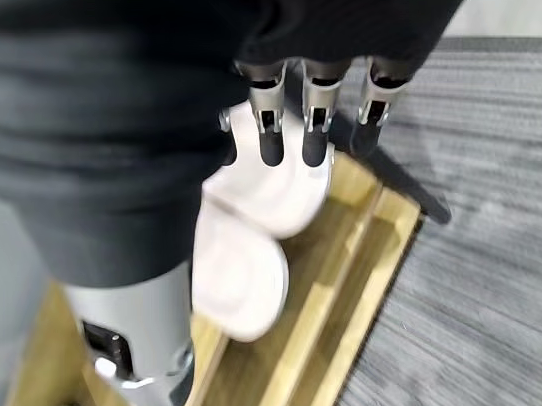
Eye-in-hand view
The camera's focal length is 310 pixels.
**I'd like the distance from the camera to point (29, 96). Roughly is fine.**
2 in

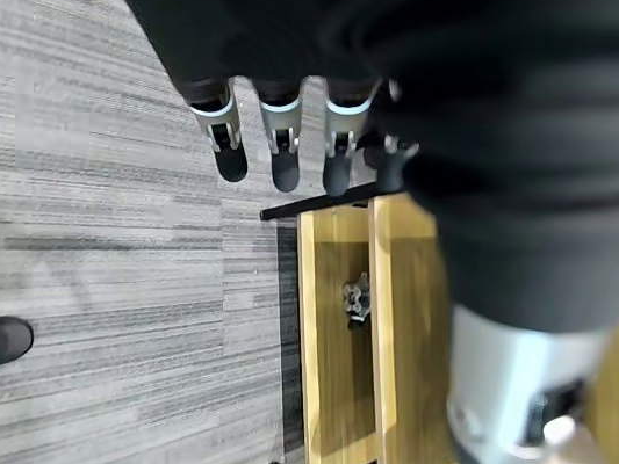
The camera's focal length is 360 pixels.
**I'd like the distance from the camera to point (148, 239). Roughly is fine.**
25 in

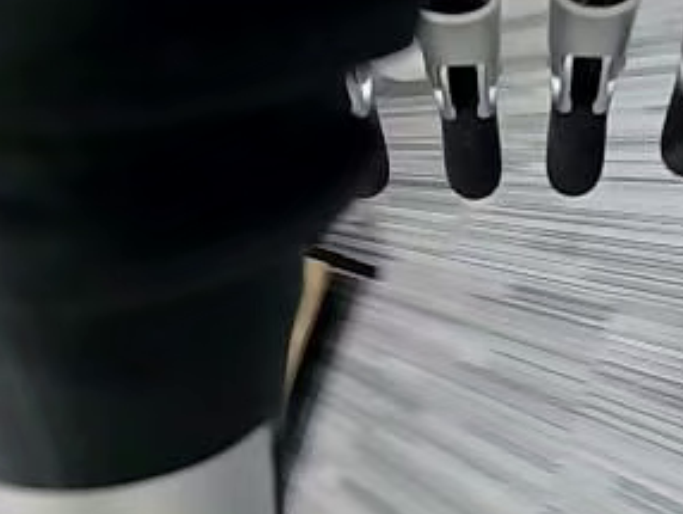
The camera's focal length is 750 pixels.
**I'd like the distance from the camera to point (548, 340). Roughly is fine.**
36 in

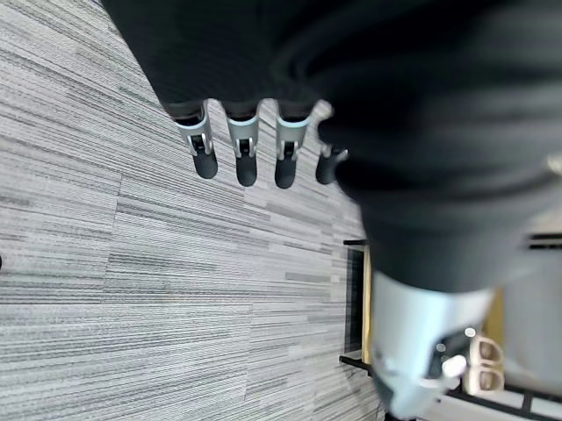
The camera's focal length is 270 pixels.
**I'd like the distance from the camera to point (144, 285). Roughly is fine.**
26 in

